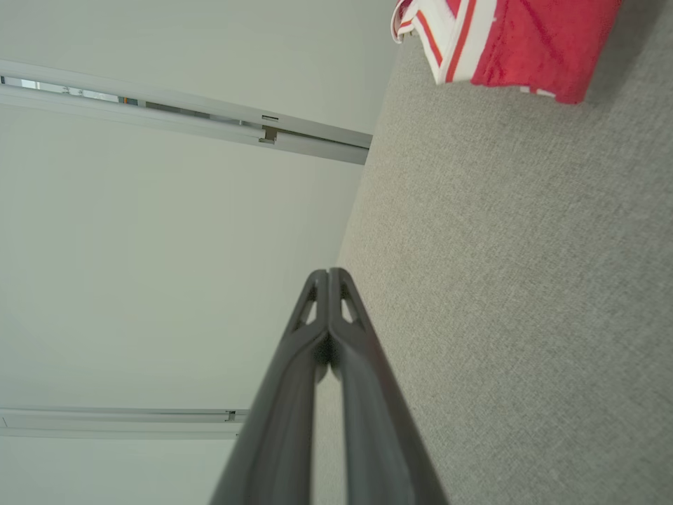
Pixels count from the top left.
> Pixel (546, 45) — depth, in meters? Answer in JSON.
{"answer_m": 0.144}
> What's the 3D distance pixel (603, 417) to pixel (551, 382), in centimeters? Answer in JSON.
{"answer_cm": 2.4}
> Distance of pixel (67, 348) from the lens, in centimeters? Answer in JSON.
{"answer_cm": 97.8}
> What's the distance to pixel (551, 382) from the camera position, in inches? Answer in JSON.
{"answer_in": 6.6}
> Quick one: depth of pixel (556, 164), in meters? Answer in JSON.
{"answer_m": 0.173}
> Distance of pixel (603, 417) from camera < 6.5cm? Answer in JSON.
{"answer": false}
